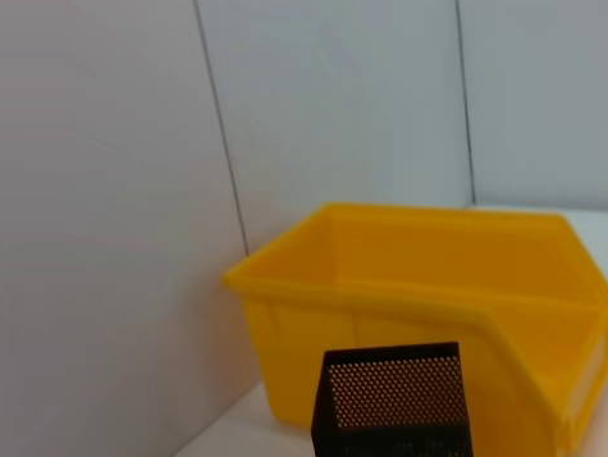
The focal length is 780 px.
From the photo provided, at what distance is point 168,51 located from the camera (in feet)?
1.644

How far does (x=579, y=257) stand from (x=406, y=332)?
142 millimetres

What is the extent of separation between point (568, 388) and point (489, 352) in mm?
50

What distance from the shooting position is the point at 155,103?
494 mm

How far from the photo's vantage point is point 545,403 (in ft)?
1.350

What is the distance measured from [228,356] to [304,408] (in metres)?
0.077

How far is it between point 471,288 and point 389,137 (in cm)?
23.4

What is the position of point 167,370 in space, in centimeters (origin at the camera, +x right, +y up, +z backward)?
(-9.1, -9.4, -51.8)

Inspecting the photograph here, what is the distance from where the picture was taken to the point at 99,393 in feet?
1.546

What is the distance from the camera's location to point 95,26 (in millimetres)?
451

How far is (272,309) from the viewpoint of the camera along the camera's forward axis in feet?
1.622

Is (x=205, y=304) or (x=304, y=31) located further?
(x=304, y=31)

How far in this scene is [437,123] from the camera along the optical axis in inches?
32.43

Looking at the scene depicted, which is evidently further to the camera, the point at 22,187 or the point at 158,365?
the point at 158,365

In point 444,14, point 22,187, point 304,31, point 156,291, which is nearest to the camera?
point 22,187

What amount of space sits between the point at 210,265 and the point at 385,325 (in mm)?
152

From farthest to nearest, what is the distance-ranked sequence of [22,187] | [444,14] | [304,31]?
1. [444,14]
2. [304,31]
3. [22,187]

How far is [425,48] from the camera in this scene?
31.11 inches

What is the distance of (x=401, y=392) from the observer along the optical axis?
41.5 cm

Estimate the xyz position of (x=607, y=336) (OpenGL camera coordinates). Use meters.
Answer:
(0.193, -0.069, -0.502)

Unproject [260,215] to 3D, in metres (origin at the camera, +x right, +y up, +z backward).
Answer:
(-0.033, 0.010, -0.591)

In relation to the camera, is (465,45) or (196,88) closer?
(196,88)

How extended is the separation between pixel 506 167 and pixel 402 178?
16.5cm
